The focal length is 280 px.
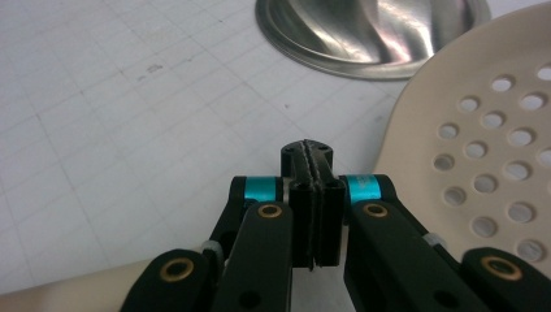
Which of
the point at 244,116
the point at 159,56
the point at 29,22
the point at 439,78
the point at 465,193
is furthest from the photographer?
the point at 29,22

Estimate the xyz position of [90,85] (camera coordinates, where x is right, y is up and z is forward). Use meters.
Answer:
(-0.104, 0.039, 0.157)

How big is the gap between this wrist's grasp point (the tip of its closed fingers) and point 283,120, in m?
0.03

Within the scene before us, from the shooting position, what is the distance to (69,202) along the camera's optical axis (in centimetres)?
11.8

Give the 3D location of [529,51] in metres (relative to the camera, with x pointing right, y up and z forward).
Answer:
(0.096, 0.039, 0.106)

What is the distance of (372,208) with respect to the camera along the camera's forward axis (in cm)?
6.7

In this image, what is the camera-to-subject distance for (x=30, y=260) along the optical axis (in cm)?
10.6

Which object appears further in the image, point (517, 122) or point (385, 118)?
point (385, 118)

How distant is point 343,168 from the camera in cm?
11.7

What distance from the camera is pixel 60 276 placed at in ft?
0.34

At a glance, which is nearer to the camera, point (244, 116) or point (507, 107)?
point (507, 107)

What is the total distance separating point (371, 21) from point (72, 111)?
0.560 feet

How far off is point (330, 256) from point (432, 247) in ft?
0.09

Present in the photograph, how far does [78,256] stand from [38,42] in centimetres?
15.9

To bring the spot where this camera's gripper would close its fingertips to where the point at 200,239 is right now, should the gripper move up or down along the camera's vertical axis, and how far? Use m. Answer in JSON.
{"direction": "down", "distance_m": 0.025}

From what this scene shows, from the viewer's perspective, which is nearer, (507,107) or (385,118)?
(507,107)

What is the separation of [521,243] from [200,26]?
192 millimetres

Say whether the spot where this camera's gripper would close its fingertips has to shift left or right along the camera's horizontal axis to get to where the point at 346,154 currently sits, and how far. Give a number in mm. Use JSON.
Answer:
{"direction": "right", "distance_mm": 22}

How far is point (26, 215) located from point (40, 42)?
0.13 m

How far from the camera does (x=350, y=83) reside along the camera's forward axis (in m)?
0.15

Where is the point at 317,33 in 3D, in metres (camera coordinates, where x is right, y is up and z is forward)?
(0.024, 0.071, 0.163)

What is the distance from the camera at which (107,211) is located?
0.376 ft

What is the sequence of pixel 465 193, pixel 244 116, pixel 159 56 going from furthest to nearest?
pixel 159 56 → pixel 244 116 → pixel 465 193

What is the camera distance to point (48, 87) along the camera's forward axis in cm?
15.8

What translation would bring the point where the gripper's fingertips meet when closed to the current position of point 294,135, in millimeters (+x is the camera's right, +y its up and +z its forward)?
(0, 16, 17)

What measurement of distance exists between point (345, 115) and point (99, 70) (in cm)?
14.2

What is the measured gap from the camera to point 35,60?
172mm
